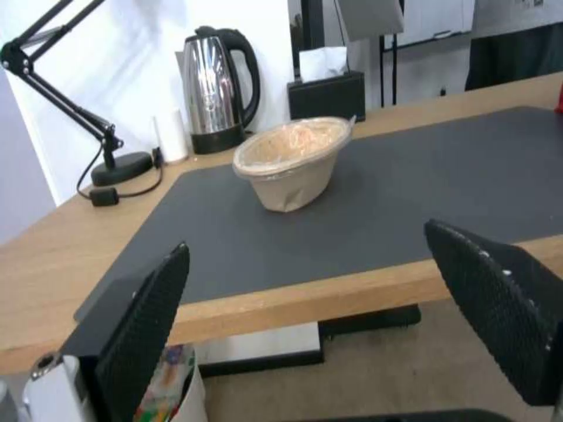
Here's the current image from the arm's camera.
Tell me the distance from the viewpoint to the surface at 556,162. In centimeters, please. 36.1 cm.
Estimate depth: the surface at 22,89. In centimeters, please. 85.1 cm.
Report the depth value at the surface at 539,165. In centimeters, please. 36.0 cm.
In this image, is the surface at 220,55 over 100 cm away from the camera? Nope.
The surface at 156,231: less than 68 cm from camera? Yep.
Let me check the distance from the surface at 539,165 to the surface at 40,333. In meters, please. 0.576 m.
